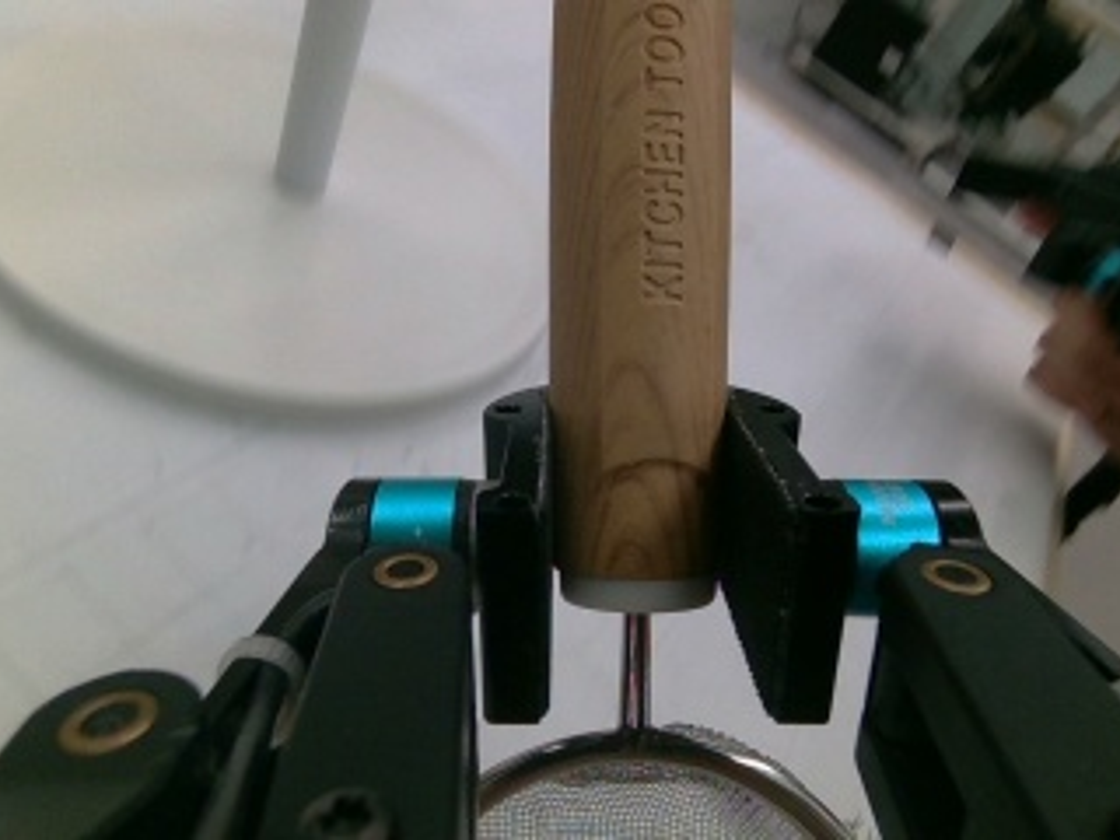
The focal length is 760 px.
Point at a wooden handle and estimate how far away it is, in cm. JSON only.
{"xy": [638, 113], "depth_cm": 8.4}
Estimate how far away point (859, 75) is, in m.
2.822
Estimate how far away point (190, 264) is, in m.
0.234
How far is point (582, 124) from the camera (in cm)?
8.5
